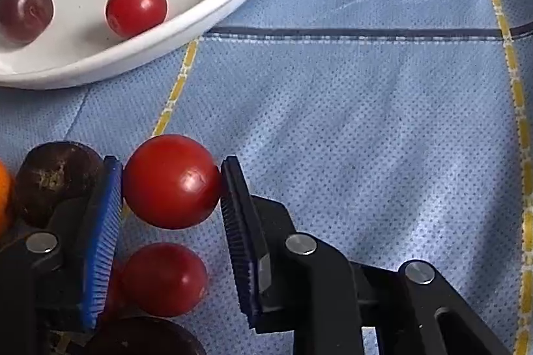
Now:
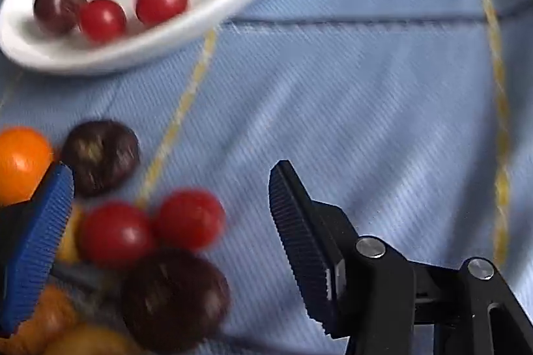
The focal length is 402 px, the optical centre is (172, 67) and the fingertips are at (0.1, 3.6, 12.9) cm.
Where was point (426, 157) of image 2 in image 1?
[442, 192]
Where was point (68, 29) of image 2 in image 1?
[32, 35]
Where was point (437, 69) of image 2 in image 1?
[449, 88]
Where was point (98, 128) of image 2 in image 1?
[60, 151]
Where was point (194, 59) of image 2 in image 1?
[172, 73]
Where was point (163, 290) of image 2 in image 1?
out of view
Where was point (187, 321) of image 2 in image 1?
out of view
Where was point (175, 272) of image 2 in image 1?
[145, 343]
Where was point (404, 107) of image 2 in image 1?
[415, 133]
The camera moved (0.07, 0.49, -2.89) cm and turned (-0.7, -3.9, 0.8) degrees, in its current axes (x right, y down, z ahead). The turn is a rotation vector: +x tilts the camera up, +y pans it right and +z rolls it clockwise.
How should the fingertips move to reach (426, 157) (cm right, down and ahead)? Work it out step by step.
Same point in image 1: (442, 192)
Lens distortion: too large to triangulate
Depth by eye ≈ 13.5 cm
Right of the camera ≈ 10.2 cm
Down from the camera ≈ 3.6 cm
From the fingertips = (right, down, depth) - fingertips = (10.2, 3.6, 13.5) - (0.1, 3.6, 12.9) = (10.1, 0.0, 0.6) cm
Is that point where the fingertips would close? no
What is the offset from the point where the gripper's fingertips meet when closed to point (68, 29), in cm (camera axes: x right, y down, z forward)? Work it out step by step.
Same point in image 1: (32, 35)
Lens distortion: small
Without the rotation = (32, 35) rotated by (0.7, 3.9, -0.8) degrees = (61, 33)
Shift in x = 61 - 68 = -7 px, too small to triangulate
Depth by eye ≈ 28.4 cm
Right of the camera ≈ -7.6 cm
Down from the camera ≈ -2.7 cm
From the fingertips = (right, down, depth) - fingertips = (-7.6, -2.7, 28.4) - (0.1, 3.6, 12.9) = (-7.7, -6.3, 15.5) cm
Is that point where the fingertips would close? no
